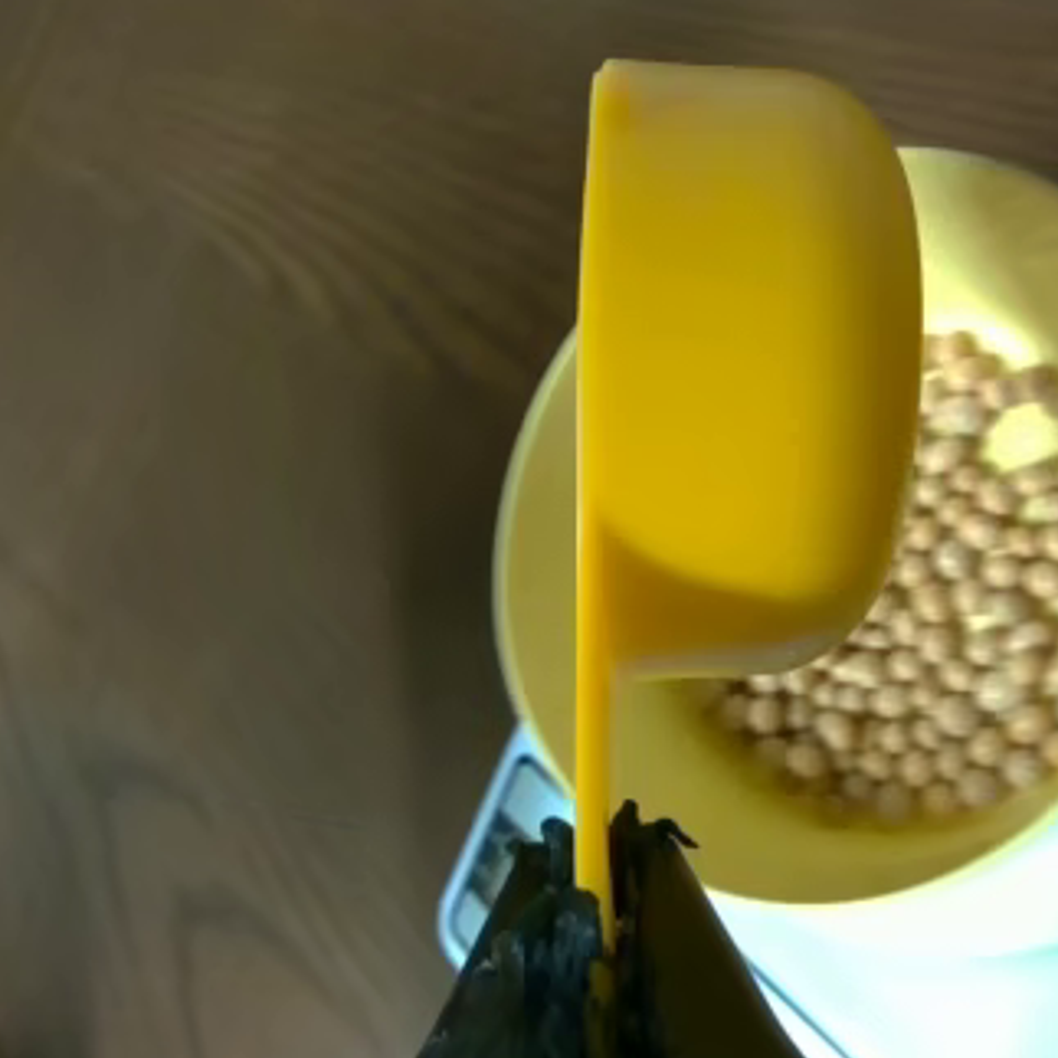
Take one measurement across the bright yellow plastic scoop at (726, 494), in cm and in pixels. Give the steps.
Physical span ≈ 3.0 cm
Endpoints: (580, 494), (901, 496)
Span in pixels = √((901 - 580)² + (496 - 494)²) = 321 px
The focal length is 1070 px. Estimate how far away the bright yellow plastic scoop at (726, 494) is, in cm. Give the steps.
Depth = focal length · physical span / span in pixels = 1070 · 3.0 / 321 = 10.0 cm
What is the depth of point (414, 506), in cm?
35.6
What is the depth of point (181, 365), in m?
0.490
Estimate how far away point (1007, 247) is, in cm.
15.8
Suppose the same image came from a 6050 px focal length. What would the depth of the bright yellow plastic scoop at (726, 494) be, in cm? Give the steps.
Depth = focal length · physical span / span in pixels = 6050 · 3.0 / 321 = 56.5 cm
